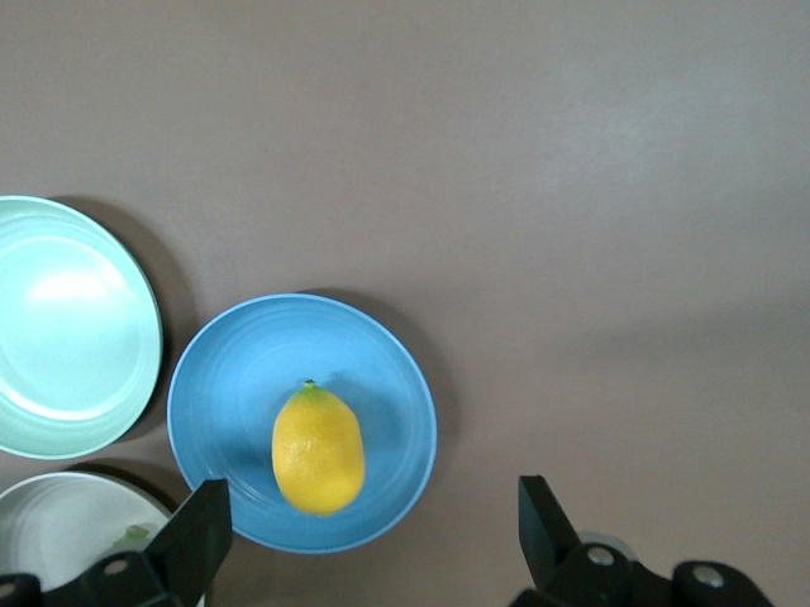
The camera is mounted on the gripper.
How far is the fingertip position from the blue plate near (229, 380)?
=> 24.2 cm.
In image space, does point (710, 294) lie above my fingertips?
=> Yes.
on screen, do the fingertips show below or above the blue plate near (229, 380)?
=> Below.
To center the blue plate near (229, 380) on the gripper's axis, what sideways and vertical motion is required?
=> 12.3 cm to the left and 2.1 cm down.
